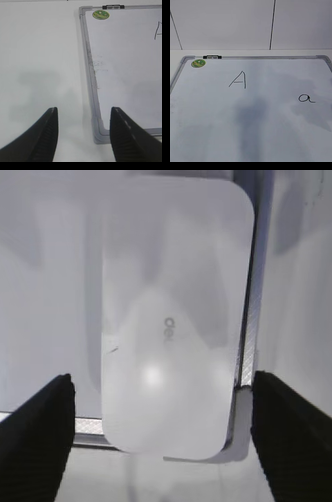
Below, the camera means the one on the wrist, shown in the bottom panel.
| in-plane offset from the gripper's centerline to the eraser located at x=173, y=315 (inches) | right 0.2, up 0.4 |
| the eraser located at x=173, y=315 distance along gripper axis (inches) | 1.8 |
